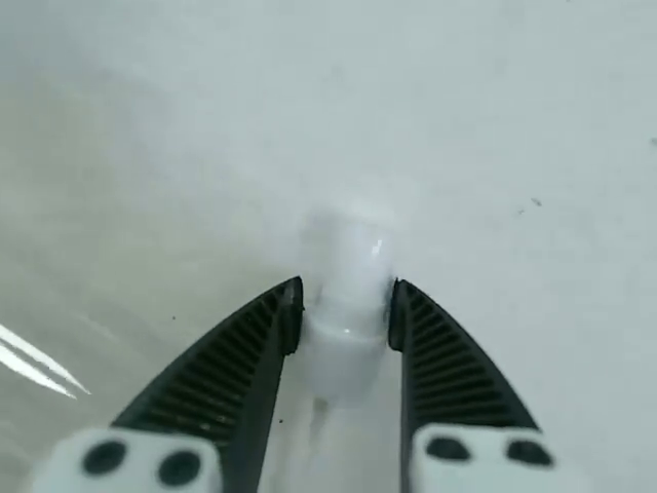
[request] I want to know how far the spot at (123, 135) is from the camera.
Options: 0.090 metres | 0.061 metres | 0.130 metres | 0.042 metres
[reply] 0.130 metres
[request] Find the distance between the spot at (52, 43) and the spot at (624, 165).
Options: 0.161 metres | 0.103 metres | 0.251 metres | 0.392 metres
[reply] 0.161 metres
[request] How far from the camera would you say the spot at (72, 364) is?
Options: 0.145 metres | 0.272 metres | 0.077 metres
[reply] 0.145 metres
[request] Depth reading at the spot at (624, 165)?
Options: 0.263 metres | 0.129 metres
[reply] 0.129 metres
